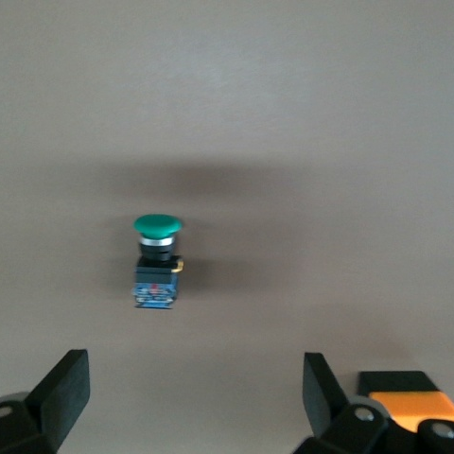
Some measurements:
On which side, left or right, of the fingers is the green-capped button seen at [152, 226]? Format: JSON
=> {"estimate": "left"}
